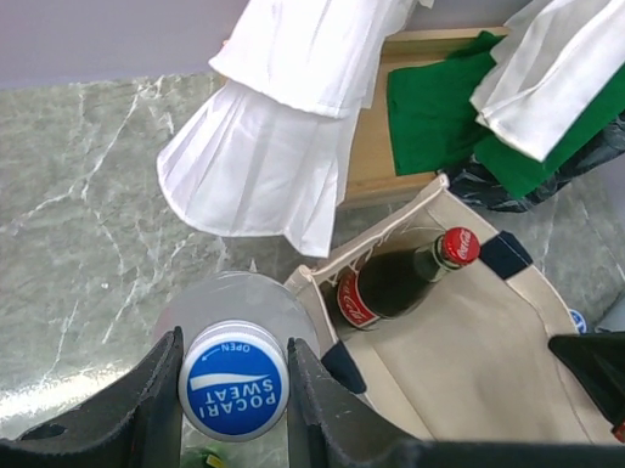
(1) The bottle @ x=393, y=281: how wide? A rough figure will do.
Solution: Around 5 centimetres.
(2) Measured side to side, is the red cap @ x=461, y=243 larger than 6 centimetres? True or false?
Solution: False.
(3) Checking: how far is the wooden tray @ x=375, y=184 from my camera right now? A rough figure will do.
Solution: Around 60 centimetres.
(4) How far away from the viewer does the bag @ x=461, y=368 sit? A rough figure will do.
Solution: Around 50 centimetres.
